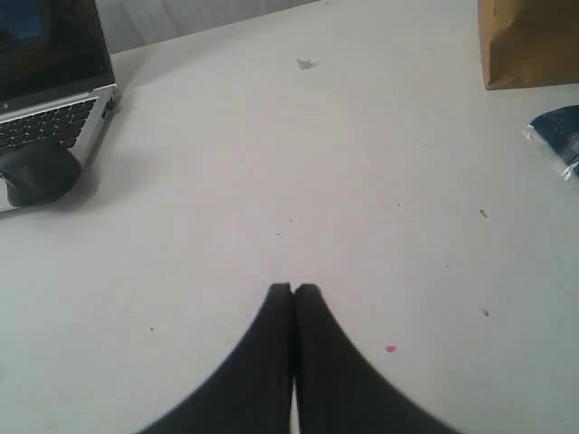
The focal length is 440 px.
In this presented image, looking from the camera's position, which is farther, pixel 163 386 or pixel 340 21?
pixel 340 21

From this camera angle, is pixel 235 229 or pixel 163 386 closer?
pixel 163 386

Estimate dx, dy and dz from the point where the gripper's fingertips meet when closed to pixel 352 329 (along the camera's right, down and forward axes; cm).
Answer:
(3.5, 4.4, 13.6)

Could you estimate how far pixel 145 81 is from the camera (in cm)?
62.0

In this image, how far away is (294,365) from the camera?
0.295 feet

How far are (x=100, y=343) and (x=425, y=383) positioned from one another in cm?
20.2

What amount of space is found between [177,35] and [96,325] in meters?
0.640

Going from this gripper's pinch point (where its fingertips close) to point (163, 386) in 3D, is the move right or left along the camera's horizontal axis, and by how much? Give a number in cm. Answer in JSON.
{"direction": "left", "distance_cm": 7.3}

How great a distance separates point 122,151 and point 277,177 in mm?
201

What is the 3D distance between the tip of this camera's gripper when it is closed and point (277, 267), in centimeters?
18.5

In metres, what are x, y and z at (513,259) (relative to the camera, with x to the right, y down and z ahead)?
(0.133, 0.037, 0.265)

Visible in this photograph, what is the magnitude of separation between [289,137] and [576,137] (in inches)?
8.99

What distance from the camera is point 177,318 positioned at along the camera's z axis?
29.1 cm

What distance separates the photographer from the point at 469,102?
1.297 ft

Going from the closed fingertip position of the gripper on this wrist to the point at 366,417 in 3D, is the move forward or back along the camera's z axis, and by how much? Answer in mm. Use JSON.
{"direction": "back", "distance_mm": 57}

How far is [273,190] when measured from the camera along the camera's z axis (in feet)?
1.210

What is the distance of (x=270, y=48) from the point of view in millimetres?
604

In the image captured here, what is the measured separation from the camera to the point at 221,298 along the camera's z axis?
0.968ft

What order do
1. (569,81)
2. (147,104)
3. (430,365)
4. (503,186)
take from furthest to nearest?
1. (147,104)
2. (569,81)
3. (503,186)
4. (430,365)

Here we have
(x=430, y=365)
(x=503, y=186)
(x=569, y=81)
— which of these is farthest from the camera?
(x=569, y=81)

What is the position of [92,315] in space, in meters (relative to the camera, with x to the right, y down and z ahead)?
(-0.136, 0.082, 0.312)

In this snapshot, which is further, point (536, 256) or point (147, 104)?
point (147, 104)

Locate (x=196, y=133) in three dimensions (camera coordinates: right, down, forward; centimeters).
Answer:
(-9.7, -6.8, 47.2)

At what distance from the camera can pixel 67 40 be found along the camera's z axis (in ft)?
1.943

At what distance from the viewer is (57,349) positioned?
296 millimetres

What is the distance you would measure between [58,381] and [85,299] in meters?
0.062

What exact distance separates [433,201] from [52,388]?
0.275 metres
